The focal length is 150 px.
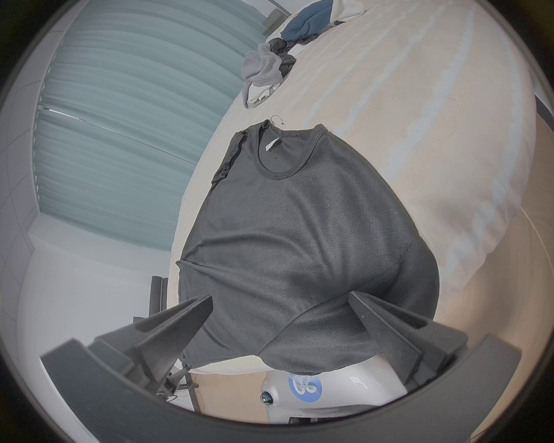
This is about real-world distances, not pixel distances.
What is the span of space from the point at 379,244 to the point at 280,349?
0.418 ft

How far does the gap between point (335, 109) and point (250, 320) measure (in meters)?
0.28

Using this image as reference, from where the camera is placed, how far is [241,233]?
0.22 m

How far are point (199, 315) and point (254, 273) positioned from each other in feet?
0.34

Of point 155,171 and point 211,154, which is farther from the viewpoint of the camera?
point 155,171

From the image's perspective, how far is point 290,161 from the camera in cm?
18.7

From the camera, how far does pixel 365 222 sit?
0.10 meters

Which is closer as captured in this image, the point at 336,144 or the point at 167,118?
the point at 336,144

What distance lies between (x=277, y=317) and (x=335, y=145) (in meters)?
0.18

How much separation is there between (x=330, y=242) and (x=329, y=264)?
0.02m

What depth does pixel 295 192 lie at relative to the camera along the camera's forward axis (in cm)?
16.3

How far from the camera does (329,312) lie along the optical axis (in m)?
0.10

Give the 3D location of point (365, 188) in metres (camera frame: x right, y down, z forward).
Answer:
(0.070, -0.025, 0.105)

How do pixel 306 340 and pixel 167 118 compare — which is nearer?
pixel 306 340

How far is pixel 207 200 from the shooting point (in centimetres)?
44.9

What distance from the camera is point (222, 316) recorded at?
0.21 metres

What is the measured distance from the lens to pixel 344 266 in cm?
9.9

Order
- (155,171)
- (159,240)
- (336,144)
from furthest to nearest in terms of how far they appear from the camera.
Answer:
(159,240)
(155,171)
(336,144)

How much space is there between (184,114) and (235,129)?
46.58 inches

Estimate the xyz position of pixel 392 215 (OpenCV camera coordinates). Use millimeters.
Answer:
(79, -4, 86)

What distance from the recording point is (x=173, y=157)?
1.36 metres

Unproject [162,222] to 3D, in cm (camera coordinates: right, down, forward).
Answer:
(-167.7, 1.3, 187.1)

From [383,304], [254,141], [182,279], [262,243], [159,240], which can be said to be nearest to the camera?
[383,304]
